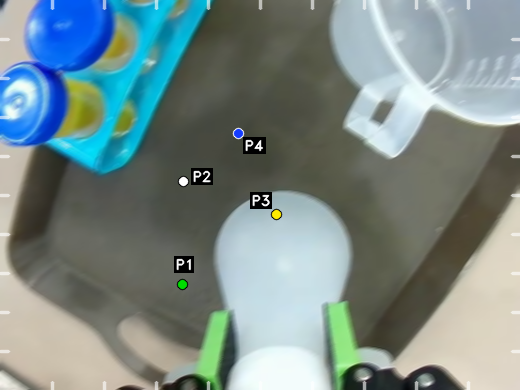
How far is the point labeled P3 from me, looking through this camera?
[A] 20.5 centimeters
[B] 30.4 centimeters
[A] 20.5 centimeters
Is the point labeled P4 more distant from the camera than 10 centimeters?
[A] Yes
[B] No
[A] Yes
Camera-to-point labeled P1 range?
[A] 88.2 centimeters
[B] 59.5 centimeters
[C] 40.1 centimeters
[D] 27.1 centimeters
[D] 27.1 centimeters
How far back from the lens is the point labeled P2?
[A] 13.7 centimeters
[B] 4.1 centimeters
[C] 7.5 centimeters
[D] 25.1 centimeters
[D] 25.1 centimeters
